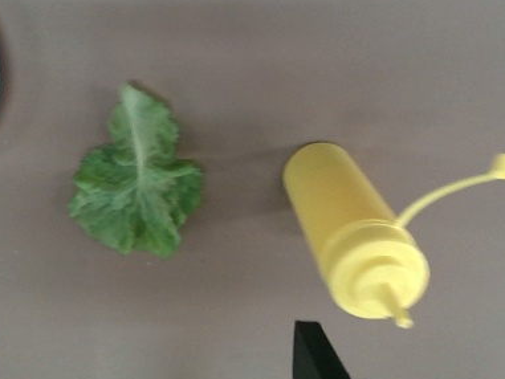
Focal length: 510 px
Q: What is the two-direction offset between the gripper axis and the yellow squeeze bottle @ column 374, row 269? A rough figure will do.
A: It's 13 cm to the right and 3 cm down.
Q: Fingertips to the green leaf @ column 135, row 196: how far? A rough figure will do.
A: Around 30 cm, I'd say.
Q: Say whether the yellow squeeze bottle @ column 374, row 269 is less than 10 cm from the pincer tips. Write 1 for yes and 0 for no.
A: 0
